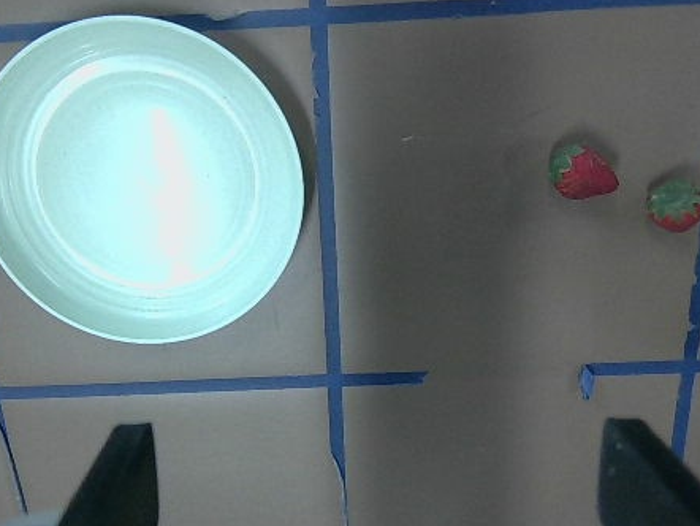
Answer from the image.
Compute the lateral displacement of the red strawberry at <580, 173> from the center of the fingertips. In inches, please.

Right: 5.1 inches

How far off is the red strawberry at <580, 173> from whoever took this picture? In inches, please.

16.7 inches

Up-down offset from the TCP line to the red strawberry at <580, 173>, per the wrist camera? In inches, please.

Up: 1.2 inches

